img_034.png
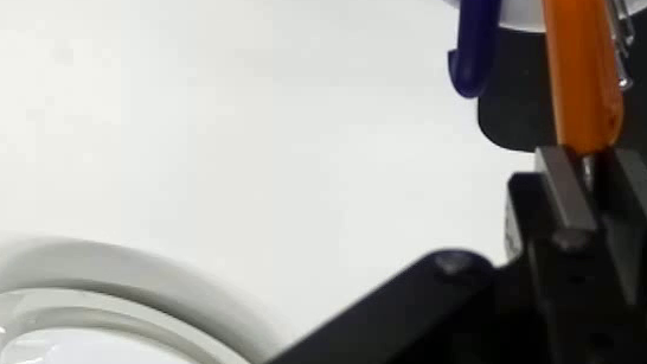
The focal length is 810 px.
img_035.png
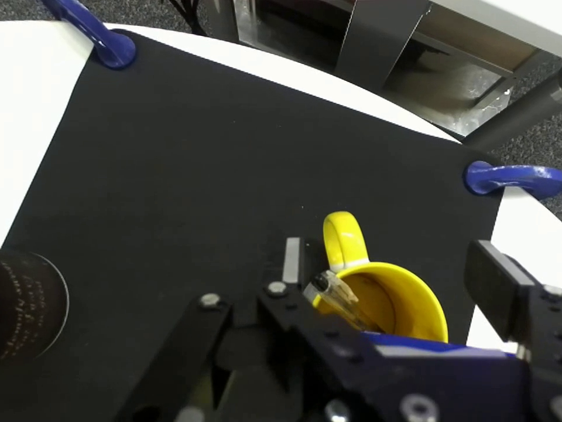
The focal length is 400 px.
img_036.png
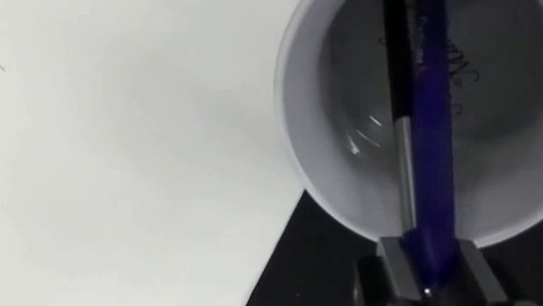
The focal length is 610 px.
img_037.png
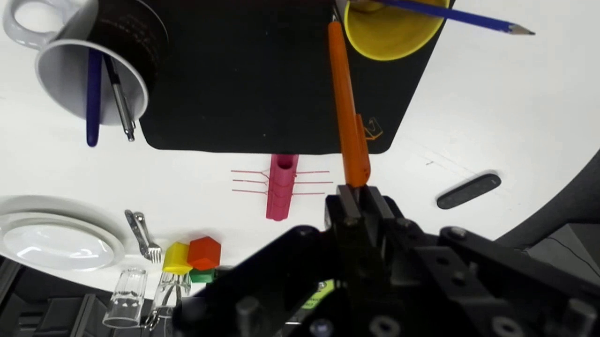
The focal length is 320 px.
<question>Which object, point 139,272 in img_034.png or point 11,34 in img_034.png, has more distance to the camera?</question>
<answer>point 139,272 in img_034.png</answer>
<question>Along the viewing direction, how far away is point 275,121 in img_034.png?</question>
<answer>406 mm</answer>
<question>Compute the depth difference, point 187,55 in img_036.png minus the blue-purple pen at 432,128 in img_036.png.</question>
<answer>100 mm</answer>
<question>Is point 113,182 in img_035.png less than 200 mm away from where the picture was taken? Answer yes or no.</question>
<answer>no</answer>
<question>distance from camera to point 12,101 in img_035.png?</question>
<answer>342 mm</answer>
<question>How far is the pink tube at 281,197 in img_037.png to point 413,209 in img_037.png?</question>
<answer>286 mm</answer>
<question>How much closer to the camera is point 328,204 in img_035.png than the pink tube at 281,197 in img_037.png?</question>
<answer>219 mm</answer>
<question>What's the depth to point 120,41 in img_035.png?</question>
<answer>339 mm</answer>
